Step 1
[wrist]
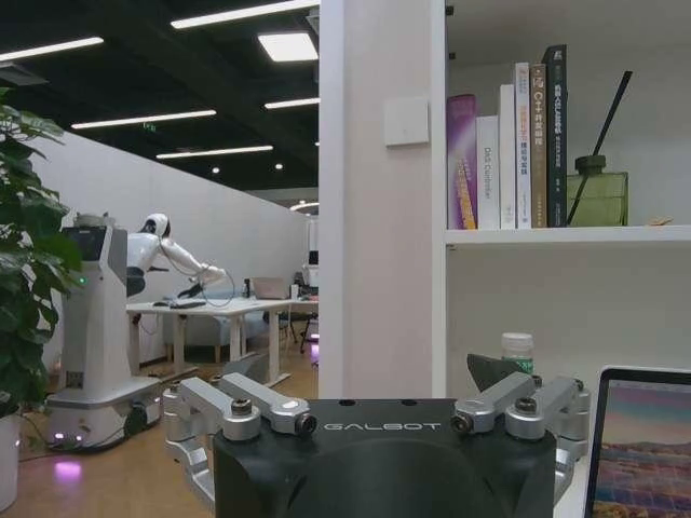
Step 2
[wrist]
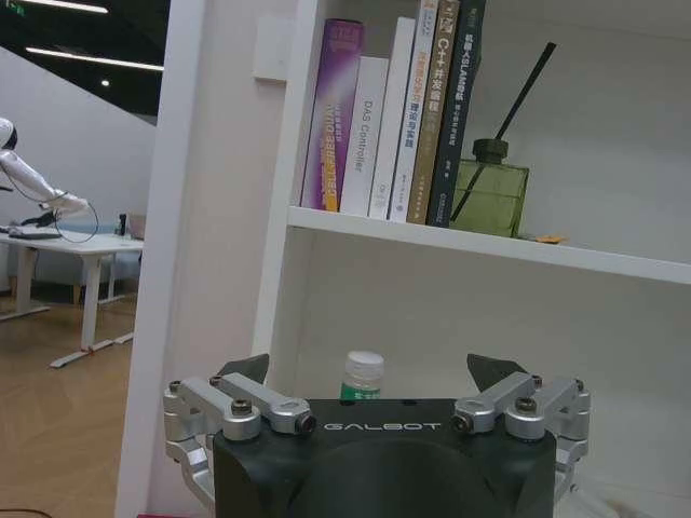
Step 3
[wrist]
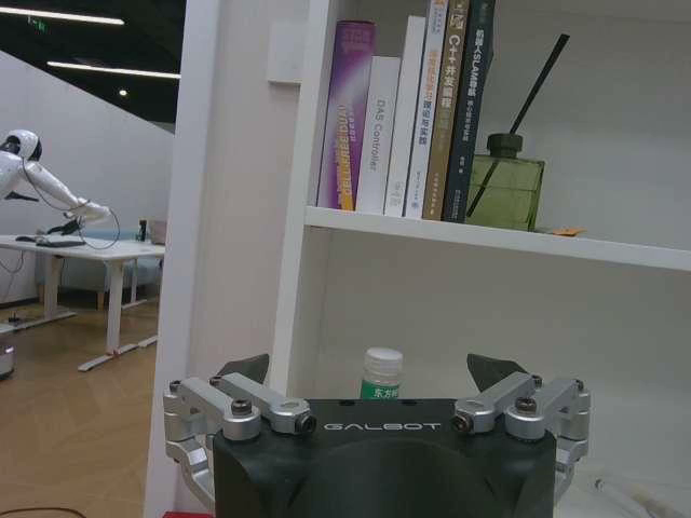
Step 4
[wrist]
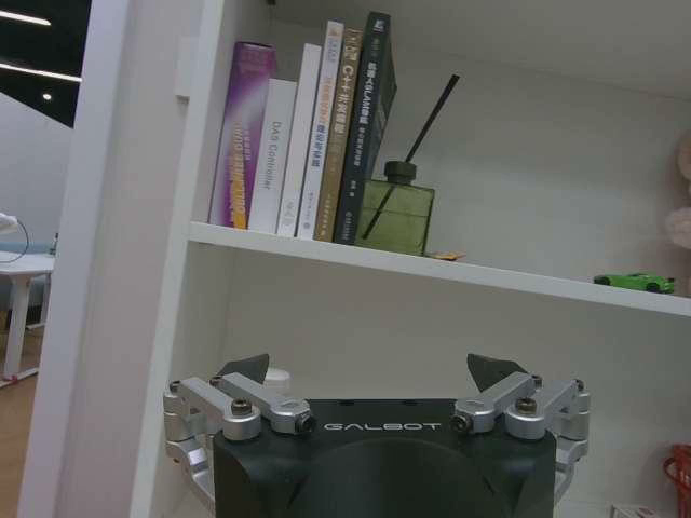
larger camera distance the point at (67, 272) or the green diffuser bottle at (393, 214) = the point at (67, 272)
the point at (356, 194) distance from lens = 46 cm
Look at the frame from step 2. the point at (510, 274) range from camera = 64 cm
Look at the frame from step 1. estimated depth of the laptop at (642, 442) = 38 cm
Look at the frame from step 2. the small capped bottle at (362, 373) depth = 43 cm
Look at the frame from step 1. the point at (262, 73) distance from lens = 593 cm
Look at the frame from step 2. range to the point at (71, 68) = 575 cm
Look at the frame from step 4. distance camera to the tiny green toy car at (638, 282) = 49 cm
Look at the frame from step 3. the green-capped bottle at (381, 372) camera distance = 44 cm
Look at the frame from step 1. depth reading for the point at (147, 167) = 407 cm
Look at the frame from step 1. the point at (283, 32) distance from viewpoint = 454 cm
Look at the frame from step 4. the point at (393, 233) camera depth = 53 cm
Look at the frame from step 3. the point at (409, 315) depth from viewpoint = 65 cm
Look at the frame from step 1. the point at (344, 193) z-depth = 86 cm
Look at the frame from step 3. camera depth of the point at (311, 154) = 41 cm
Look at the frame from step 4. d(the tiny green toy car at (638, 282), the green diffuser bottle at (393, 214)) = 29 cm
